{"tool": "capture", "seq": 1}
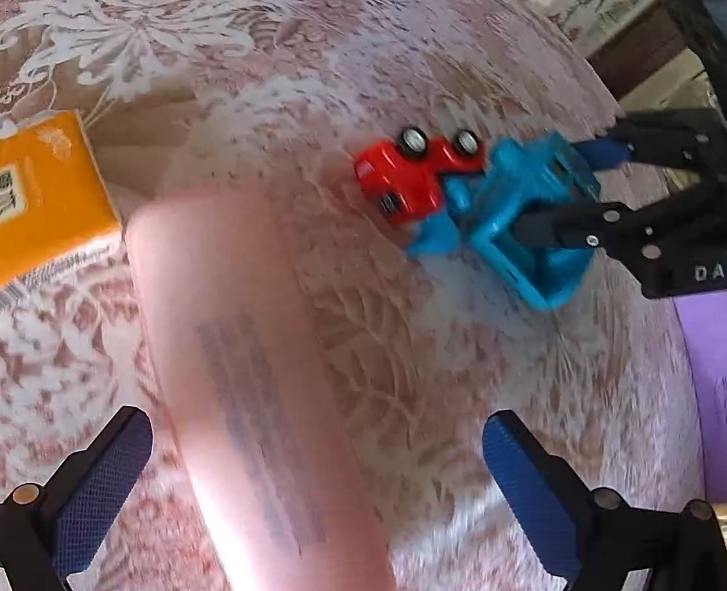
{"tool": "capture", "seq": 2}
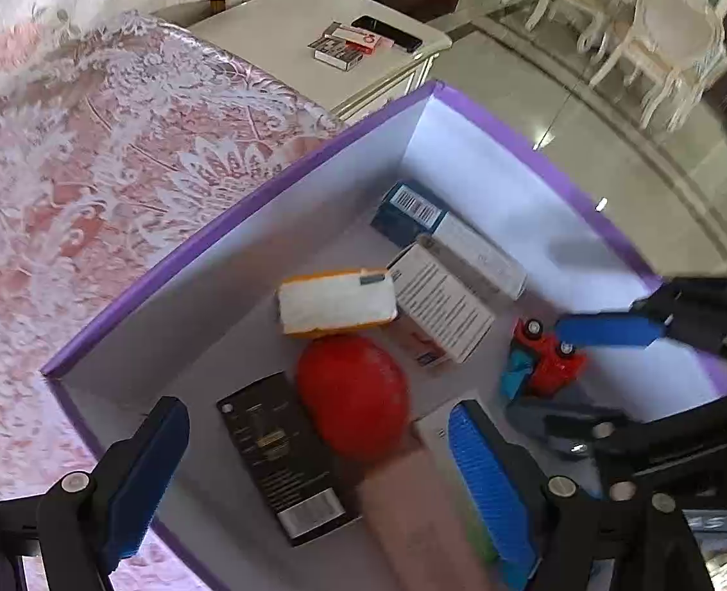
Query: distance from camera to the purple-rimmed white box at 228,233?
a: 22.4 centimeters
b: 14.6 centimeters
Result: b
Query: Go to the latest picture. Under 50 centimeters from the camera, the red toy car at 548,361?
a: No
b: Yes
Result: b
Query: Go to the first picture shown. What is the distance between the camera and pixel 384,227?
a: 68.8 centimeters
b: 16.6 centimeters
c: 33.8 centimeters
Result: b
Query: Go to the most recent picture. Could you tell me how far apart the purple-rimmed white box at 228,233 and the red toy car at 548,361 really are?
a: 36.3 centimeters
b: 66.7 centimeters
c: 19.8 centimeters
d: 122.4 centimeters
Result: c
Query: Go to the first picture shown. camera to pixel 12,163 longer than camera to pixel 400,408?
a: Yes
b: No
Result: b
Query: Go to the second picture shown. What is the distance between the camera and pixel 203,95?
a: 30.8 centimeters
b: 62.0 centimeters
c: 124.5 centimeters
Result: a
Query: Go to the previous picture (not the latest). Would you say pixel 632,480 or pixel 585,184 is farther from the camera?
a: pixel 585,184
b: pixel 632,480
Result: b
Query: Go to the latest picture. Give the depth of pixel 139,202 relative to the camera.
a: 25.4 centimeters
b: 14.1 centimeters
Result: a
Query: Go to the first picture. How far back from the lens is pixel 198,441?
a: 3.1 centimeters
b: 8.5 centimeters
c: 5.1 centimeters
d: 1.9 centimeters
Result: b
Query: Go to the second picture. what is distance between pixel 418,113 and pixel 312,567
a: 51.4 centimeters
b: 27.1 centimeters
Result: b
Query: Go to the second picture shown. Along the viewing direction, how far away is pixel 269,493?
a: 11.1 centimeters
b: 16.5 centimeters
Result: b
